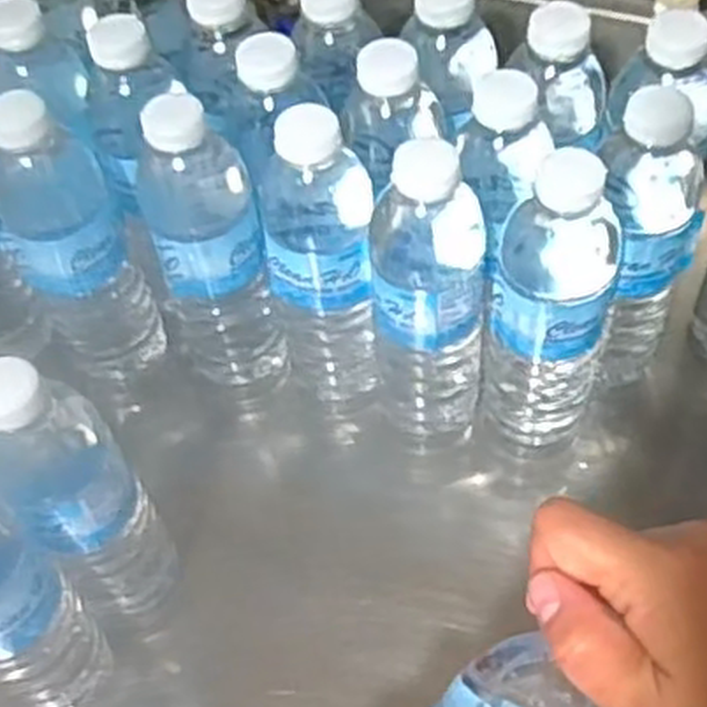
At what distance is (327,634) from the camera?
21.41 inches

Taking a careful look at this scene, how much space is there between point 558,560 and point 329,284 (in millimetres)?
268

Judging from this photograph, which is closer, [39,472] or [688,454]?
[39,472]

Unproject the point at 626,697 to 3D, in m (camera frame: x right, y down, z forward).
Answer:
(0.083, 0.105, 0.291)

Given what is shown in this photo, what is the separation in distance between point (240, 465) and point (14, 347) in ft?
0.549

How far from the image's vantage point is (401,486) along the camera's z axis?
0.613m

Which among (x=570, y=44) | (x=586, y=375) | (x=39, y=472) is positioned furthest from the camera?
(x=586, y=375)

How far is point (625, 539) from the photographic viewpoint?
30.1 centimetres

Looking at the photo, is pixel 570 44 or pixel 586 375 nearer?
pixel 570 44

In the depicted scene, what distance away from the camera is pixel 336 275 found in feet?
1.779

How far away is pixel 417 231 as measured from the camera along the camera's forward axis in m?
0.498

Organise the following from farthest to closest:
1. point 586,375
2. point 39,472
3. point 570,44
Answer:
point 586,375 > point 570,44 > point 39,472

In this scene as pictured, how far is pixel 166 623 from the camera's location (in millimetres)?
563

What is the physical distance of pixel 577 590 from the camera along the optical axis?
0.302m

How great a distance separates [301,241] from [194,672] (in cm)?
24.8

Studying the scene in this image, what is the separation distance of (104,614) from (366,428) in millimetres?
199

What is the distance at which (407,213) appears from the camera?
0.493 metres

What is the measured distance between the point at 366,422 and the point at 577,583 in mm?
343

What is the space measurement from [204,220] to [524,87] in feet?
0.584

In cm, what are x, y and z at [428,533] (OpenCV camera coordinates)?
(4.4, 10.7, 57.8)

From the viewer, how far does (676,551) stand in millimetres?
299

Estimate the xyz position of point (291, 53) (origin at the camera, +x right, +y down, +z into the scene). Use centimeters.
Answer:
(-3.2, -15.2, 53.1)

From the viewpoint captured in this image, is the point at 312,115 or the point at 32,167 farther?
the point at 32,167
